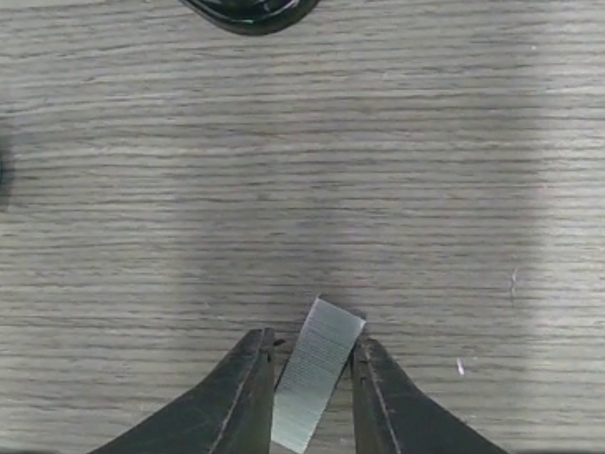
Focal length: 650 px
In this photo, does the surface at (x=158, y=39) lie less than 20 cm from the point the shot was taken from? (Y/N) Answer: Y
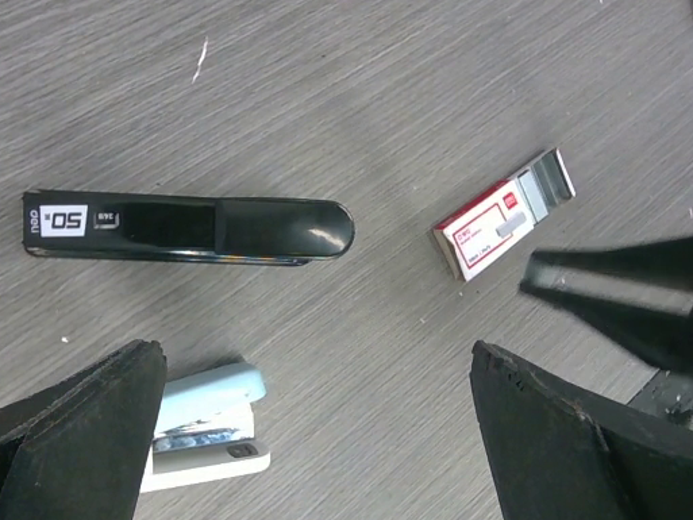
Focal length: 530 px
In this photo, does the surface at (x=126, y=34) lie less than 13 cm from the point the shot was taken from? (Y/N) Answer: N
